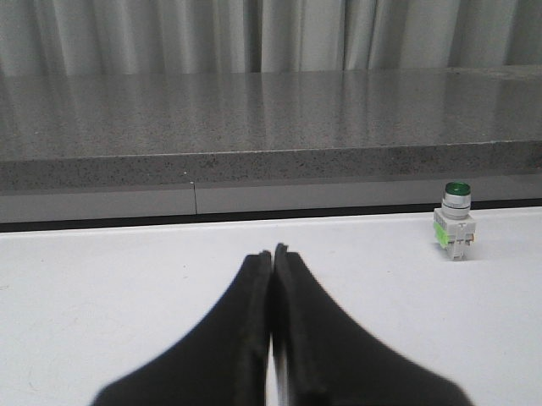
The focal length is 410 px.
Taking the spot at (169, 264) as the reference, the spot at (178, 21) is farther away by twenty-two inches.
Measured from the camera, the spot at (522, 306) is fifteen inches away.
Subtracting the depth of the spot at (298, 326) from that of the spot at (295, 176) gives seventeen inches.
